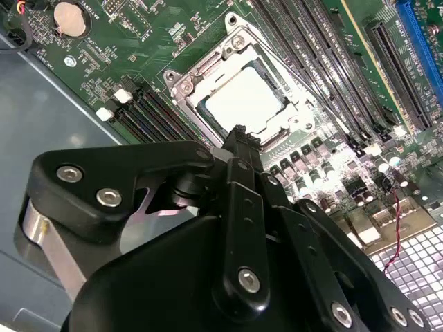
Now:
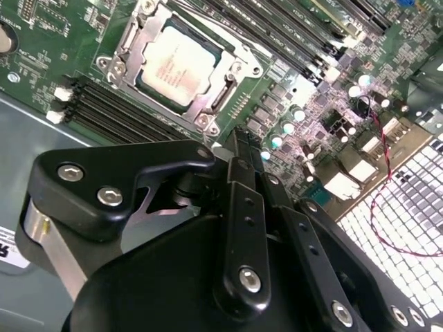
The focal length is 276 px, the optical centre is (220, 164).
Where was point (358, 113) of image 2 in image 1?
[380, 185]
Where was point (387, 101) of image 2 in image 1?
[406, 182]
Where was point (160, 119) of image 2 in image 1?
[204, 142]
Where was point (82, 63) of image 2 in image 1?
[148, 70]
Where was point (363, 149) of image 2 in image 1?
[373, 215]
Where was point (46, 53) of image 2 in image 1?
[115, 49]
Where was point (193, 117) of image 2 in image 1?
hidden
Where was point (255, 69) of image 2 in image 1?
[308, 124]
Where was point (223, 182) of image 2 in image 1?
on the gripper
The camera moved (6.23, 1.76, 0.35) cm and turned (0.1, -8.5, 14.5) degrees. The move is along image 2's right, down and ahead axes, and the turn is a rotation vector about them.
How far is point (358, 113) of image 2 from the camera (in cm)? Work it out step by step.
Match in image 1: (380, 185)
Lens distortion: small
Corrected for the turn = (380, 185) rotated by (-0.1, 8.5, -14.5) degrees = (440, 137)
Disparity in x = 440 - 358 = 82 px
Pixels from centre = 440 - 220 = 220 px
Depth = (focal length × move right - pixels from centre × move ahead) / disparity = (276 × 6.23 - 220 × 0.35) / 82 = (1719.48 - 77) / 82 = 1642.48 / 82 = 20.0 cm
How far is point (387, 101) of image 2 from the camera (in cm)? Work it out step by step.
Match in image 1: (406, 182)
Lens distortion: small
Corrected for the turn = (406, 182) rotated by (-0.1, 8.5, -14.5) degrees = (471, 126)
Disparity in x = 471 - 387 = 84 px
Pixels from centre = 471 - 220 = 251 px
Depth = (focal length × move right - pixels from centre × move ahead) / disparity = (276 × 6.23 - 251 × 0.35) / 84 = (1719.48 - 87.85) / 84 = 1631.63 / 84 = 19.4 cm
